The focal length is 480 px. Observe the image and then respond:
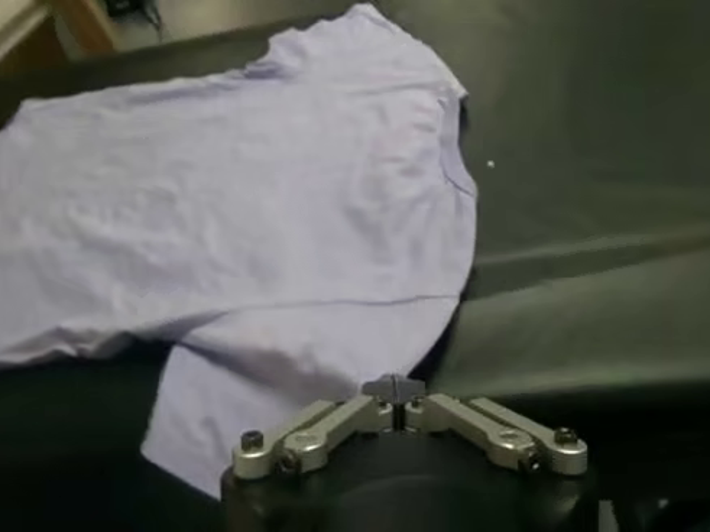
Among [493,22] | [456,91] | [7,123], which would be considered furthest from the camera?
[7,123]

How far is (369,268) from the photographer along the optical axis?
345 mm

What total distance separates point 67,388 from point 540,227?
1.158 feet

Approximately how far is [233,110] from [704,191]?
1.465 feet

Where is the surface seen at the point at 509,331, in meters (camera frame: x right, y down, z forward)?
(0.096, 0.041, 0.294)

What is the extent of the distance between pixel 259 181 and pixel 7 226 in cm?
25.4

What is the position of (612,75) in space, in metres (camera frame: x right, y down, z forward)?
(0.243, -0.179, 0.443)

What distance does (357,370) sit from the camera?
0.929 feet

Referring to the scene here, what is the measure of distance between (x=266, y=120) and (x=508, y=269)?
30.5cm

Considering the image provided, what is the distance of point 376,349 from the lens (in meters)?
0.29

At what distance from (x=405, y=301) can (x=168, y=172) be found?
0.945ft

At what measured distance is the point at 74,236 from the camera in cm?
42.9

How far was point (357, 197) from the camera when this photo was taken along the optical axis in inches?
15.56

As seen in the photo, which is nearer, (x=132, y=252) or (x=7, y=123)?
(x=132, y=252)

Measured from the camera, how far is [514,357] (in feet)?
0.92

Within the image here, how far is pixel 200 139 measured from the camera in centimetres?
50.4

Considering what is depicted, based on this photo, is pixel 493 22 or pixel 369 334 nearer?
pixel 369 334

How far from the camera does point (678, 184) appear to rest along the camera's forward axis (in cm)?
34.1

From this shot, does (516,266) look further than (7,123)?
No

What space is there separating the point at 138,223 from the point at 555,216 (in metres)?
0.35

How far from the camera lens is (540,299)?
11.97 inches

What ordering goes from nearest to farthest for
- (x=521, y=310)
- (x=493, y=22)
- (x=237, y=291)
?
(x=521, y=310) < (x=237, y=291) < (x=493, y=22)

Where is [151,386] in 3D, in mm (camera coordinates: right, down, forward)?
(-136, 81, 323)
